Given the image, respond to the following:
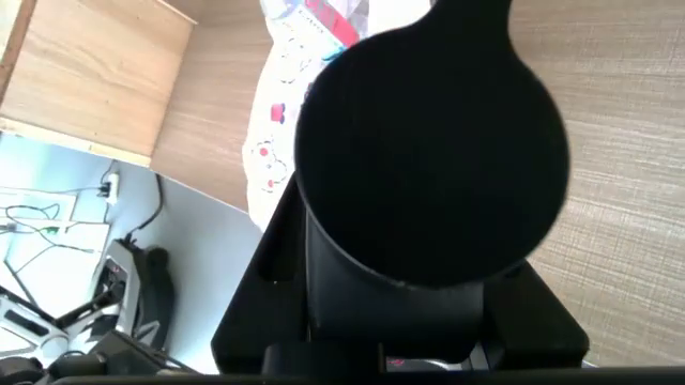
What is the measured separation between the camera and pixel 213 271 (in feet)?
5.478

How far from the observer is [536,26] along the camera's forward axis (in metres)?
0.366

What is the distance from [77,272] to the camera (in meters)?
2.246

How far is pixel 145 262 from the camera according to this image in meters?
1.724

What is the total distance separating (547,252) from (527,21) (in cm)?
24.4

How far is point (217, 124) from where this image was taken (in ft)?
2.096

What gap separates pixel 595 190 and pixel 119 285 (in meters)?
1.984

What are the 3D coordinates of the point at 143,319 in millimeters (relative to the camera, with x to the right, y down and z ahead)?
(-937, 607, 1631)

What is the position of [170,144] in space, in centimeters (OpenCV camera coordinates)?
(-35.4, -9.4, 71.6)

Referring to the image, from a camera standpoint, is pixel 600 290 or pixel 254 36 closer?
pixel 600 290

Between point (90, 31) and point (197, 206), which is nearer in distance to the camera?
point (90, 31)

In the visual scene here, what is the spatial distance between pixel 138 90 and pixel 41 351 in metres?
1.455

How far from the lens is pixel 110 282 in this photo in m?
1.770

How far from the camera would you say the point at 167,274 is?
1792 mm

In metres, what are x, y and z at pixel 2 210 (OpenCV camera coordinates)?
(-2.279, 0.133, 2.317)

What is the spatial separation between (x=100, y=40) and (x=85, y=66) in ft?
0.186

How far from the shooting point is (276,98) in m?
0.476

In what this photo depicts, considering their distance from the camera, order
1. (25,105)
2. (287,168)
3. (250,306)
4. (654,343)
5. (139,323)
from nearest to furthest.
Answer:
(250,306)
(654,343)
(287,168)
(25,105)
(139,323)

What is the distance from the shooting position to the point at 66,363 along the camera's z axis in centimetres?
56.3

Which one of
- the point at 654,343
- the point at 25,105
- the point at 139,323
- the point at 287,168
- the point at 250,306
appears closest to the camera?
the point at 250,306

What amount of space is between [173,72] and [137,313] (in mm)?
1324

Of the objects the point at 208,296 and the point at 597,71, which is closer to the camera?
the point at 597,71

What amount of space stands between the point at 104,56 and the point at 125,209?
1923 mm
